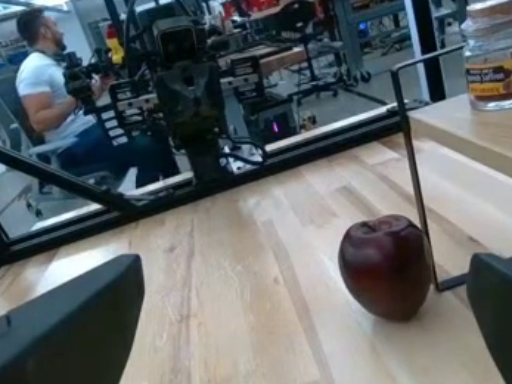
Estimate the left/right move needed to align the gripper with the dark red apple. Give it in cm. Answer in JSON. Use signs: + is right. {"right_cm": 7.2}
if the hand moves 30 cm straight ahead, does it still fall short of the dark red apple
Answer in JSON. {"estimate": false}
